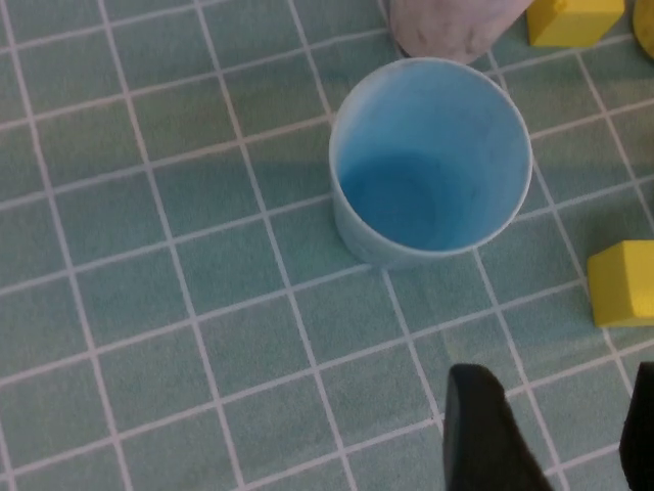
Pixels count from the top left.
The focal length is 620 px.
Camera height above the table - 30.1 cm.
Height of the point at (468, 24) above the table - 5.1 cm.
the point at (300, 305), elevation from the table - 0.0 cm.
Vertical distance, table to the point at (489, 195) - 5.2 cm.
